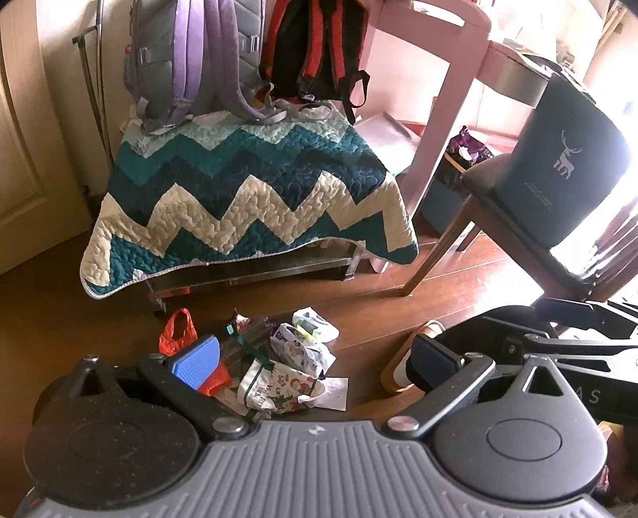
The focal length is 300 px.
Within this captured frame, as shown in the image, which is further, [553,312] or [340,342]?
[340,342]

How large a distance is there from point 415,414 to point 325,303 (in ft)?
2.587

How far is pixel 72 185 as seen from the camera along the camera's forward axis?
704mm

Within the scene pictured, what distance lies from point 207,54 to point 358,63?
45.1 centimetres

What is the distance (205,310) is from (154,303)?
146mm

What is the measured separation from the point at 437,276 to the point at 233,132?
78.9 centimetres

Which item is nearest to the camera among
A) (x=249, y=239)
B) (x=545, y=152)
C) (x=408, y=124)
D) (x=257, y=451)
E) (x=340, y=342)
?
(x=257, y=451)

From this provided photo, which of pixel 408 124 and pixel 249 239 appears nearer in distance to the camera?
pixel 249 239

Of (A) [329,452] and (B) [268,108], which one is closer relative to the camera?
(A) [329,452]

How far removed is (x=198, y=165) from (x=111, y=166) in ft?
1.512

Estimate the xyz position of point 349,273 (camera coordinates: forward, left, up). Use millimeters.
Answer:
(883, -99, -29)

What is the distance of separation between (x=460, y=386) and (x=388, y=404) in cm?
72.0

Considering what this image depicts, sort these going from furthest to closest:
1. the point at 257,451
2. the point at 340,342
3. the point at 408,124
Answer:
1. the point at 408,124
2. the point at 340,342
3. the point at 257,451

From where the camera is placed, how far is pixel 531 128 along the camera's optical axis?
0.396 metres

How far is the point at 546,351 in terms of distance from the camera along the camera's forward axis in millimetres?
112

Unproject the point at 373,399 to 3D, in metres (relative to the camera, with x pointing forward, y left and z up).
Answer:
(0.701, -0.145, -0.348)

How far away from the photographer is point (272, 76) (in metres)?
0.685

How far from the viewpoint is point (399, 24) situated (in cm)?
57.4

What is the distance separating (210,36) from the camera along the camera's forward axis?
456 mm

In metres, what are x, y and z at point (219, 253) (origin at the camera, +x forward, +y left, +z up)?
(0.603, 0.201, 0.023)

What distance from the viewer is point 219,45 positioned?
474 millimetres

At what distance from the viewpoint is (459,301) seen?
3.060 feet

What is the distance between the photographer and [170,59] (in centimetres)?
46.1
